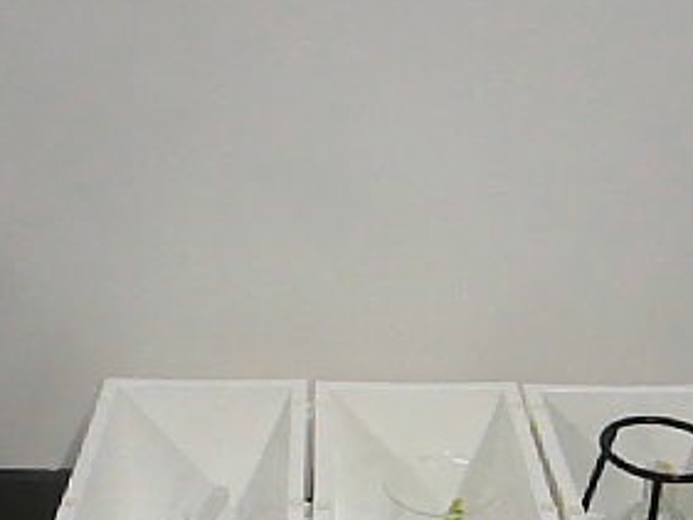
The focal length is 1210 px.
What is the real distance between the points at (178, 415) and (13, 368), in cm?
15.4
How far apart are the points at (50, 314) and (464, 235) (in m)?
0.330
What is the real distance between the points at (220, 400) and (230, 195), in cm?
15.6
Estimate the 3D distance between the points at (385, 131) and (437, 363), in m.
0.193
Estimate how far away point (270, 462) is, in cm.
93.7
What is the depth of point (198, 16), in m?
0.867
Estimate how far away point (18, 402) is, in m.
0.988
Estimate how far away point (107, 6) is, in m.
0.865
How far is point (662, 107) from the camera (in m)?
0.895
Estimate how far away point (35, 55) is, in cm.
87.6
